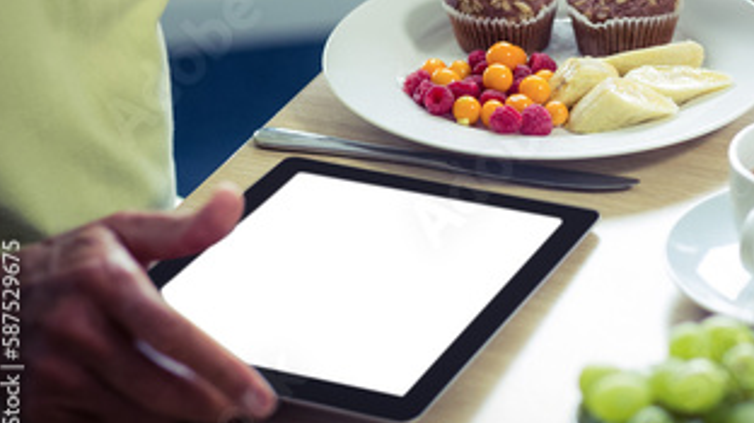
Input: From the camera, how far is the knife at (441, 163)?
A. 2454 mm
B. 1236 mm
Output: B. 1236 mm
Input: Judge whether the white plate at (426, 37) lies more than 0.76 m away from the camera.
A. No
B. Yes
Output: B. Yes
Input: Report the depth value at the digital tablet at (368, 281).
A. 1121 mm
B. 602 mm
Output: A. 1121 mm
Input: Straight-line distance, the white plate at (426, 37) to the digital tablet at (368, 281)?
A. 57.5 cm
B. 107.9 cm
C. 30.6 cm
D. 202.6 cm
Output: C. 30.6 cm
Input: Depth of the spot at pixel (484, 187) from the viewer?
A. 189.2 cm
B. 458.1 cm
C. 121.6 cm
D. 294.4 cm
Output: C. 121.6 cm
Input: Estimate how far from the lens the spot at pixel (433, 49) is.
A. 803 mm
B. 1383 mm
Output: B. 1383 mm
